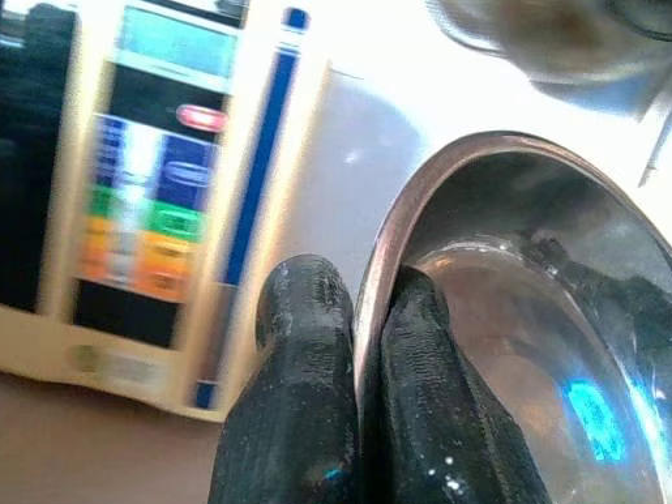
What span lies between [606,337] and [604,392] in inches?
0.75

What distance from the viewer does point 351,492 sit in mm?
55

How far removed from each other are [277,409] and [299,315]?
0.021m

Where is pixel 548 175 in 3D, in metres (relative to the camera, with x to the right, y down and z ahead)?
(0.061, -0.022, 0.155)

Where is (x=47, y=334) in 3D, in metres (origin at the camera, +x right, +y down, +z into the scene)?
(-0.182, 0.052, 0.321)

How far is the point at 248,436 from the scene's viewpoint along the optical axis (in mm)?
59

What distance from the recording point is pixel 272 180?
1.016ft

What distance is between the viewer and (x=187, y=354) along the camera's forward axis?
12.96 inches

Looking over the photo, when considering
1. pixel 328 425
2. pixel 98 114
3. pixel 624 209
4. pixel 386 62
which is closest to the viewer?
pixel 328 425

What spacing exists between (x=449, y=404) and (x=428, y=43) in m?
0.433

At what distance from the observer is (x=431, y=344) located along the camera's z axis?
0.073m

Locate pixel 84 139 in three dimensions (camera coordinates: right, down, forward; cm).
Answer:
(-14.5, -6.5, 29.9)

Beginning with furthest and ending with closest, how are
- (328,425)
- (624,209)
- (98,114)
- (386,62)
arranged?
(386,62) → (98,114) → (624,209) → (328,425)

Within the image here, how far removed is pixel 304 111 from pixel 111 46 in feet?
0.370

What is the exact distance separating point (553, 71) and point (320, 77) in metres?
0.242

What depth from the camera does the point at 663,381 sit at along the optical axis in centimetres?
18.3

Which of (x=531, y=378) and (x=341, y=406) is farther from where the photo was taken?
(x=531, y=378)

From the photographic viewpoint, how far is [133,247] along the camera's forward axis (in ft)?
1.024

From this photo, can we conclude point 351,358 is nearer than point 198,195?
Yes

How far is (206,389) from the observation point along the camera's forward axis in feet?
1.104

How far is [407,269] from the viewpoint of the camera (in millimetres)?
96

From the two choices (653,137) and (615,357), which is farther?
(653,137)
